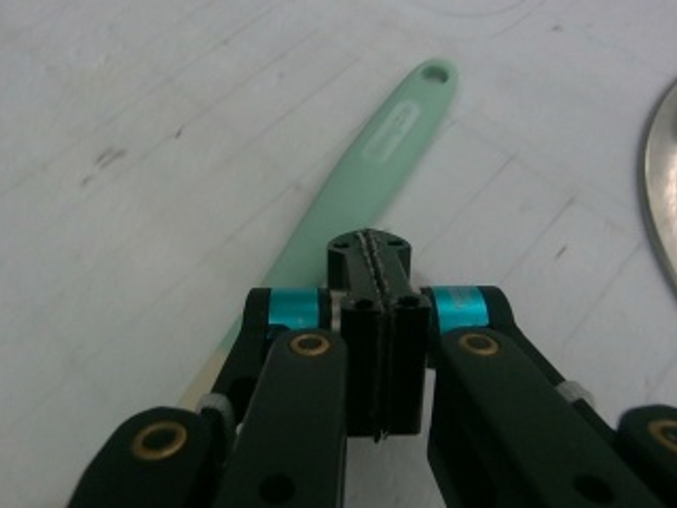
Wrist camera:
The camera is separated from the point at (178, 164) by 13.0 cm.
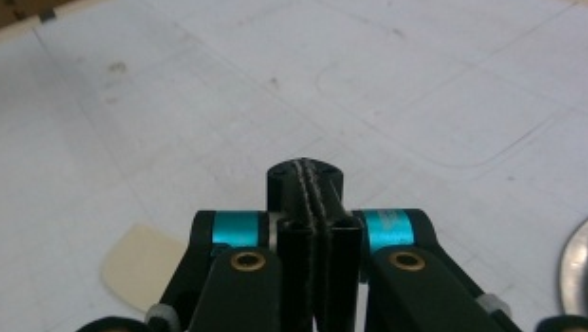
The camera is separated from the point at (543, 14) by 36.2 cm.
